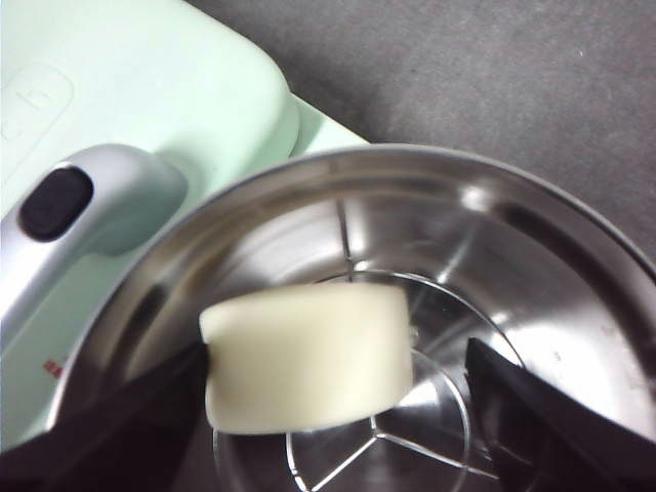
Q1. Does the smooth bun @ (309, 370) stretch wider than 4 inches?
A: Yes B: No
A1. B

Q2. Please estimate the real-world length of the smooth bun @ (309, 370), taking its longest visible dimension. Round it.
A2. 2 inches.

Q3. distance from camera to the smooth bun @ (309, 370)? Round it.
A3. 5 inches.

